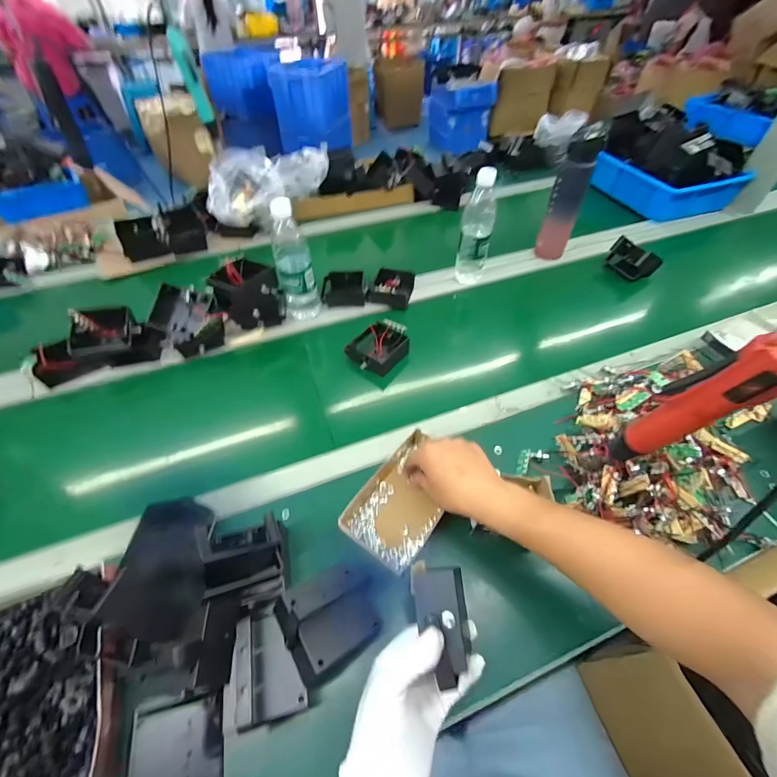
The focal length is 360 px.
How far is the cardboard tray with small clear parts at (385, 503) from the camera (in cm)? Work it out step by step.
Endpoints: (424, 434), (345, 535)
Real size ~ 17.7 cm
Size in pixels = sqrt((424 - 345)**2 + (535 - 434)**2) = 128 px
Distance = focal length * real size / size in pixels = 360 * 17.7 / 128 = 49.8 cm
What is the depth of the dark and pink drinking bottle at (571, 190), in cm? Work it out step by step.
Endpoints: (594, 122), (542, 260)
Real size ~ 33.1 cm
Size in pixels = sqrt((594 - 542)**2 + (260 - 122)**2) = 147 px
Distance = focal length * real size / size in pixels = 360 * 33.1 / 147 = 81.1 cm
